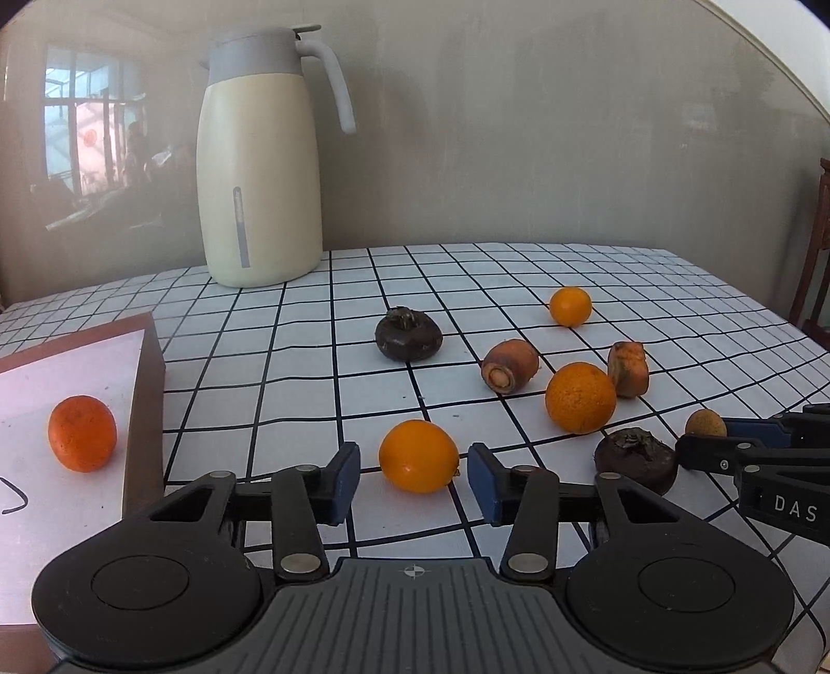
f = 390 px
what depth is the cream thermos jug at pixel <258, 171> at
about 12.1 inches
Is the breadth of the small orange fruit at pixel <419, 457> smaller than 3 inches? Return a boolean.
true
How far into the scene is the small orange fruit at pixel <419, 457>, counting from the camera?
about 6.0 inches
